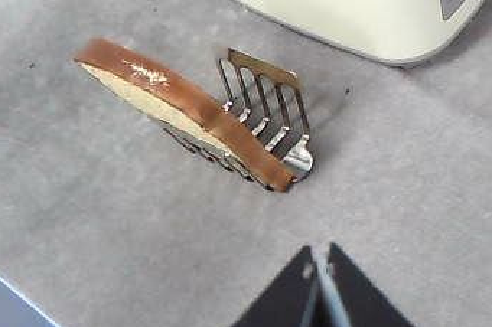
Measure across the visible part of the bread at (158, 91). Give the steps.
Real size ≈ 15.7 cm
Edge pixels: (84, 47), (289, 170)
Apparent size = √((289 - 84)² + (170 - 47)²) = 239 px
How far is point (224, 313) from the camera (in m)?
0.421
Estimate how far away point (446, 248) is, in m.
0.411
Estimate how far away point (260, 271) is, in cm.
43.1
